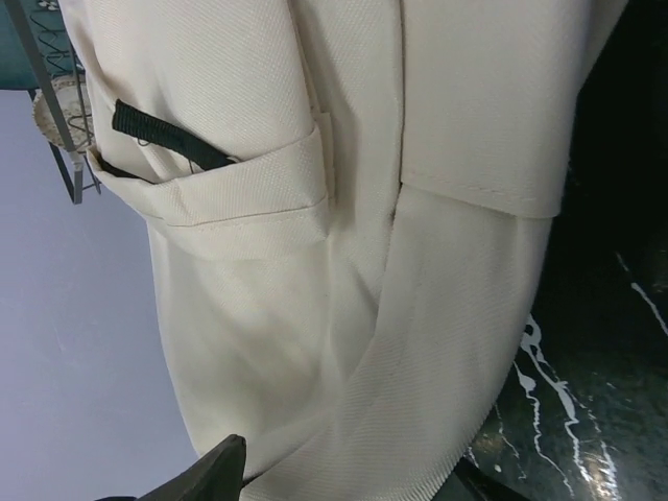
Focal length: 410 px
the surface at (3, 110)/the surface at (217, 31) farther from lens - the surface at (3, 110)
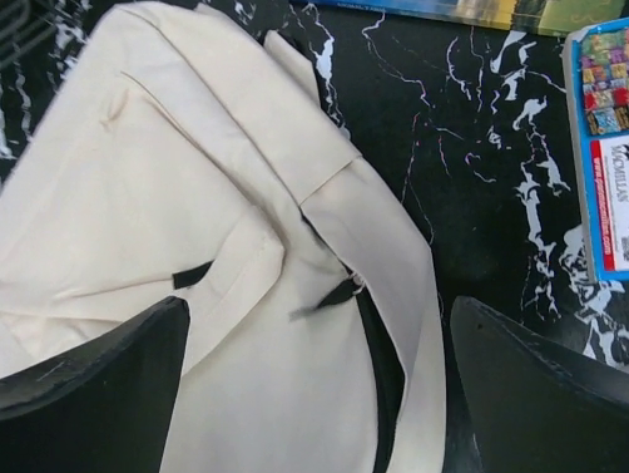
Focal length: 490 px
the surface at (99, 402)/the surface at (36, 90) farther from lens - the surface at (36, 90)
